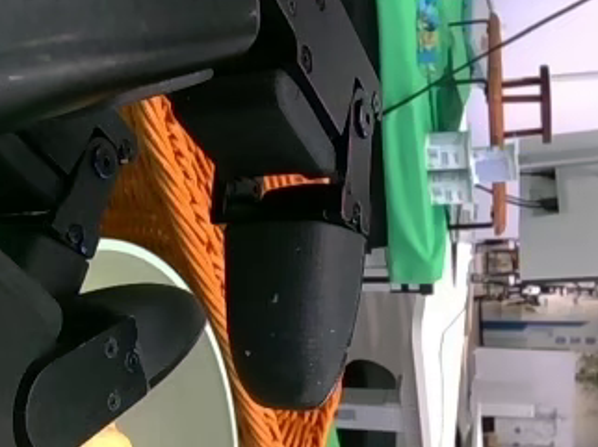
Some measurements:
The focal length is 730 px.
1. Looking at this photo, would you say the point at (39, 162) is nearer to the camera than the point at (418, 204)?
Yes
2. distance camera the point at (140, 329)
(Unit: inches) Number only.
5
3. How long would a straight line from the point at (379, 41) to the point at (39, 162) be in inches? Number only.
31
4. Along the viewing direction, how far away is the point at (327, 93) in inches? Number only.
5
5. Quick one: depth of the point at (561, 355) in inches? Number only.
232
6. How far is the point at (379, 41) from where the picture was taken in inches? Number only.
34
7. What's the distance to the point at (357, 433) from the camera position in inches? Number only.
55
8. The point at (357, 433) to the point at (327, 93), how far in inches? Number only.
53
